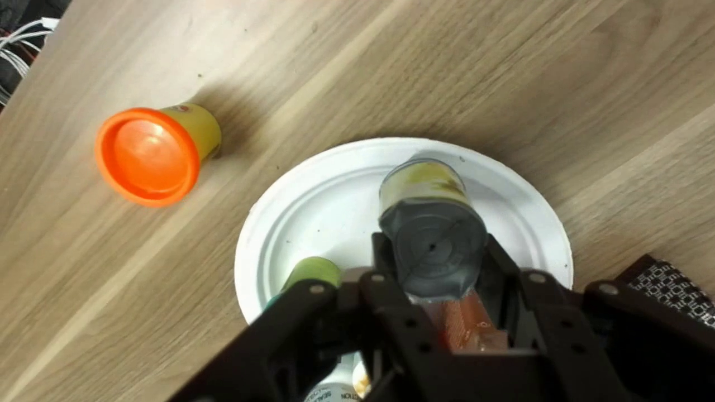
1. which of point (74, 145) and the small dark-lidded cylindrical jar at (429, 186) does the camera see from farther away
point (74, 145)
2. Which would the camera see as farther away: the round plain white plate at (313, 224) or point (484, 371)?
the round plain white plate at (313, 224)
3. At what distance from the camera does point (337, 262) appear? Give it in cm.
28.5 cm
